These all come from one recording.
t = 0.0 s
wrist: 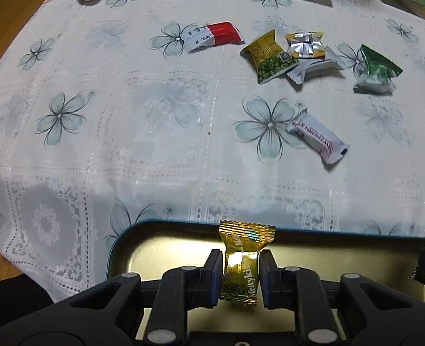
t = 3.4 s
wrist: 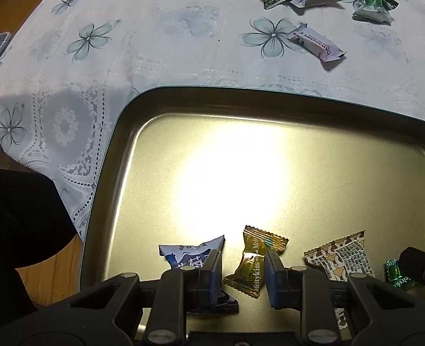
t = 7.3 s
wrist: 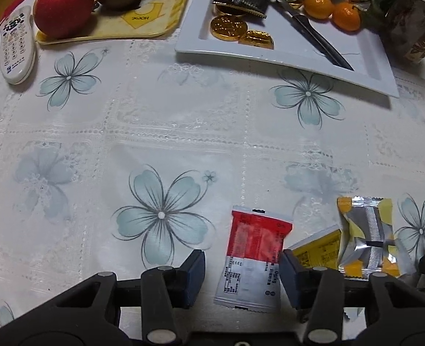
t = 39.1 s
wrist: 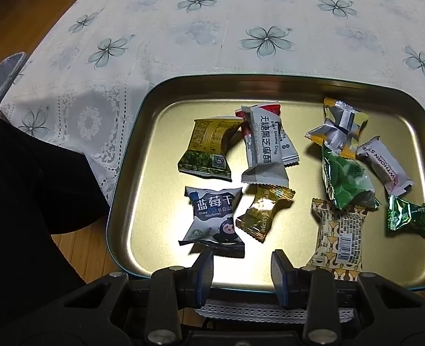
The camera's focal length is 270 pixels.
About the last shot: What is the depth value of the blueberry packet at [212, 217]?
Around 0.216 m.

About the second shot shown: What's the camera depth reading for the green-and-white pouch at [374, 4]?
Approximately 0.279 m.

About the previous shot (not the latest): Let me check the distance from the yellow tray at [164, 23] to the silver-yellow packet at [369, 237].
Just about 0.306 m.

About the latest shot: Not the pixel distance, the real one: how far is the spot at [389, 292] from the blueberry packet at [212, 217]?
It comes to 0.155 m.

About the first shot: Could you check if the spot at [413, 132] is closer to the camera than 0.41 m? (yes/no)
yes

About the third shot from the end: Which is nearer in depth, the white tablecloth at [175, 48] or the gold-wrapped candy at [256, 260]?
It's the gold-wrapped candy.

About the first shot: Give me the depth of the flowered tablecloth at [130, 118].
0.291 m, roughly.

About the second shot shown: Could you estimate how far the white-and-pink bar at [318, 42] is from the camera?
Looks like 0.264 m.

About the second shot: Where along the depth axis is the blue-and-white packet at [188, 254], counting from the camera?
Estimated at 0.188 m.

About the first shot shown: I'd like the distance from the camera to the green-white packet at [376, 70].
Somewhere near 0.288 m.

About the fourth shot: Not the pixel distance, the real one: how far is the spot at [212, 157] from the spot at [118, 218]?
approx 0.102 m

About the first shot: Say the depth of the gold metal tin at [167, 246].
Somewhere near 0.231 m.

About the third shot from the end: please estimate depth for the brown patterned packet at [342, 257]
Looks like 0.182 m.

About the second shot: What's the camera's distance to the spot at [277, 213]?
I'd estimate 0.215 m.

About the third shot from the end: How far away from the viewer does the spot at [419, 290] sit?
It's 0.172 m away.

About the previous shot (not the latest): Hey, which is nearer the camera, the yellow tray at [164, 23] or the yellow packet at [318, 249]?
Pretty sure it's the yellow packet.

